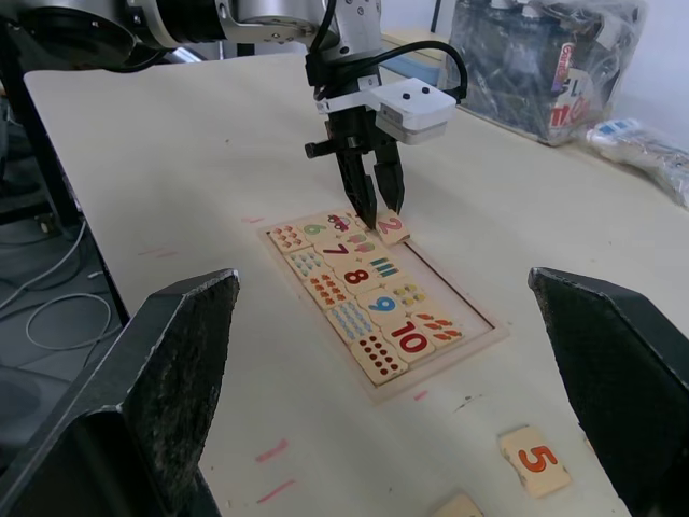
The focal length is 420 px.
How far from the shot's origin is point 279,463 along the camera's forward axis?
0.768ft

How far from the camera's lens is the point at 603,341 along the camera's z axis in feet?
0.243

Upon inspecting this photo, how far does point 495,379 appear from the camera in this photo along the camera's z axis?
0.949 ft

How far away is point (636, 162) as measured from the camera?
21.31 inches

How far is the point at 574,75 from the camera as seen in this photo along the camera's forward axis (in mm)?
552

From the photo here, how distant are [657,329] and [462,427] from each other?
0.710 ft

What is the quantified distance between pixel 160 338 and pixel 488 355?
28.1 cm

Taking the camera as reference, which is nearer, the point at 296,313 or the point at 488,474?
the point at 488,474

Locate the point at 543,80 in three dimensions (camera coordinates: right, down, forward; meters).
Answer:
(0.277, -0.243, 0.576)

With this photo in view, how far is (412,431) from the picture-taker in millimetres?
255

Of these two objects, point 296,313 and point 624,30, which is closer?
point 296,313

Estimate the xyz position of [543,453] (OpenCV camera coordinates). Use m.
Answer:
(0.119, 0.118, 0.248)

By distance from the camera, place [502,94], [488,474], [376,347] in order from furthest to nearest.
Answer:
[502,94]
[376,347]
[488,474]

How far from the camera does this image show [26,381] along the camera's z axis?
0.397m

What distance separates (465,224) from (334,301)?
181 millimetres

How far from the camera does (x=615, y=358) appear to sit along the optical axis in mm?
71

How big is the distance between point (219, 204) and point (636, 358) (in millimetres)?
405

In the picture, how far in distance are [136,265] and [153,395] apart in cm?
32.1

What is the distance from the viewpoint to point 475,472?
238 mm

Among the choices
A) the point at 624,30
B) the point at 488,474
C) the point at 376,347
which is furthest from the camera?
the point at 624,30

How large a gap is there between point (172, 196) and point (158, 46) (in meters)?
0.148

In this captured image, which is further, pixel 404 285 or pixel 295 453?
pixel 404 285

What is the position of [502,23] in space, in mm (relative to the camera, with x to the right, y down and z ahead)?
(227, -333, 595)
